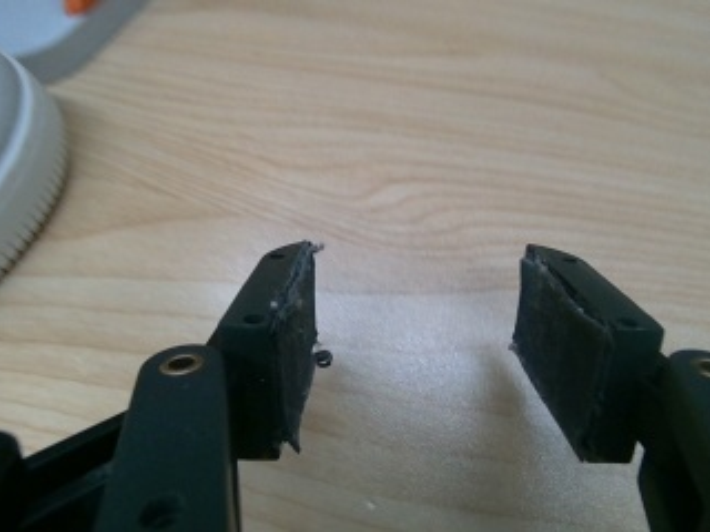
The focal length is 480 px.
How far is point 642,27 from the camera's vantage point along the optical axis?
181mm

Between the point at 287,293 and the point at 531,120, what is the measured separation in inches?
4.53

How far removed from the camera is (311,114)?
0.16 meters

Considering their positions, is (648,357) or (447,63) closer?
(648,357)

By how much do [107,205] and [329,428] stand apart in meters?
0.09

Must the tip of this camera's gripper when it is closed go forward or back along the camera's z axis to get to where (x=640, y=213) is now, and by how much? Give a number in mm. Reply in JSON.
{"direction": "forward", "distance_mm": 23}

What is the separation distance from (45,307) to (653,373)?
13.8 cm

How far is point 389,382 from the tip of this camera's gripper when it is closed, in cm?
2.2

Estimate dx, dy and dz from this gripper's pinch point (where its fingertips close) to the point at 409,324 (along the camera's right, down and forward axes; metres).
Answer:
(-0.001, 0.008, 0.008)

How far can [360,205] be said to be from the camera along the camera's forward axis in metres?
0.14

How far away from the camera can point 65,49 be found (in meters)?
0.17

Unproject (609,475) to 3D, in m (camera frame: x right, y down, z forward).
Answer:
(0.054, 0.045, 0.100)

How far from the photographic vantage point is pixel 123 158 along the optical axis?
15.5cm

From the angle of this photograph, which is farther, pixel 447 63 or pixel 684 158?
pixel 447 63

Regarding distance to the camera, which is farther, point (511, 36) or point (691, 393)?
point (511, 36)

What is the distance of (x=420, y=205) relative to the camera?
14.0 cm

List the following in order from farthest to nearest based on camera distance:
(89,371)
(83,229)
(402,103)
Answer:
1. (402,103)
2. (83,229)
3. (89,371)

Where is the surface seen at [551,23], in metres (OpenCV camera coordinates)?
(0.077, -0.095, 0.184)

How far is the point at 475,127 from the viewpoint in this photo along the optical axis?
6.12 inches

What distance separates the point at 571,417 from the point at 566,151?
9.9 centimetres

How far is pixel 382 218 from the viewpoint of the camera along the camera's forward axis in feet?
0.45

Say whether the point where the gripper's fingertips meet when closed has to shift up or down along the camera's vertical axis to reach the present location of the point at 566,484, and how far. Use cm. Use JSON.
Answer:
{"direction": "down", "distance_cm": 4.0}

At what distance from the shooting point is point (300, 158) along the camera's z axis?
0.498 feet

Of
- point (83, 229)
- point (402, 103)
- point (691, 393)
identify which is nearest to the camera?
point (691, 393)

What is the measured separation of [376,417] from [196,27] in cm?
16.6

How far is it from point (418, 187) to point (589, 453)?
0.09 m

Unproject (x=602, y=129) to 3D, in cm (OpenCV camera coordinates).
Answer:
(8.1, -4.5, 15.3)
